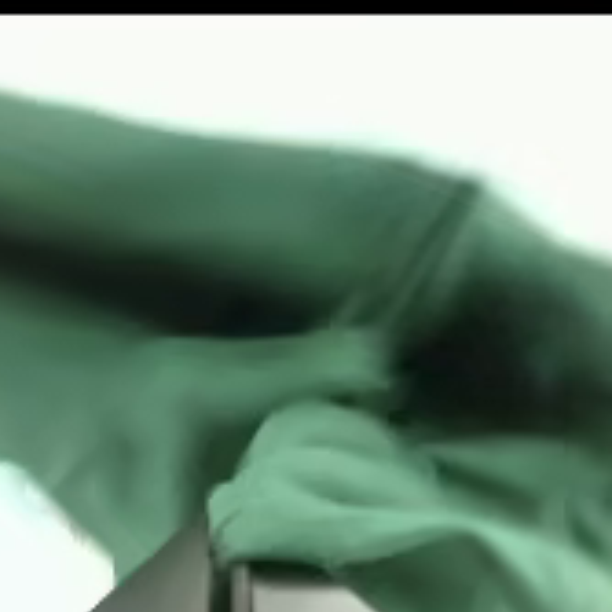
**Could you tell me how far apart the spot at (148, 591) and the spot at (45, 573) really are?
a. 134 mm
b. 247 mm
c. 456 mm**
c

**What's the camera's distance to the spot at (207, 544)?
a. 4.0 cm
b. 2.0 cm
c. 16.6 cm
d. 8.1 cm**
c

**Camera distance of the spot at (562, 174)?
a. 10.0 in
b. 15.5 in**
b

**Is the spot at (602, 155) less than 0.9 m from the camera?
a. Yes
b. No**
a

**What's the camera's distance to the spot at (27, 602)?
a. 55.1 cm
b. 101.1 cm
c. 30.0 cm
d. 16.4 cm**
a

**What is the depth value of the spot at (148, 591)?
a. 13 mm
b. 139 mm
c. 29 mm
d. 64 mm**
b

